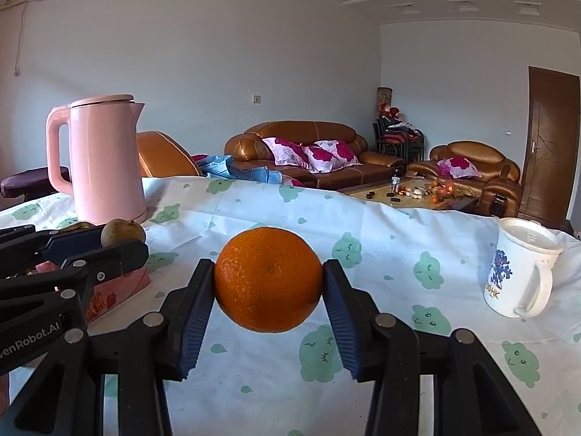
Exchanging the orange seen at (267, 273) with the pink kettle, does the orange seen at (267, 273) travel toward the image's left or right side? left
If this image were mirrored left-to-right, would the orange seen at (267, 273) then be to the left or right of the small brown fruit seen at (119, 230)? left
Which side of the small brown fruit seen at (119, 230) do I nudge, right or left, so it ends up closer to the middle of the image? left
If a point cloud filter discards everything beyond a cutoff distance, which of the pink kettle or the small brown fruit seen at (119, 230) could survive while the other is cut? the small brown fruit
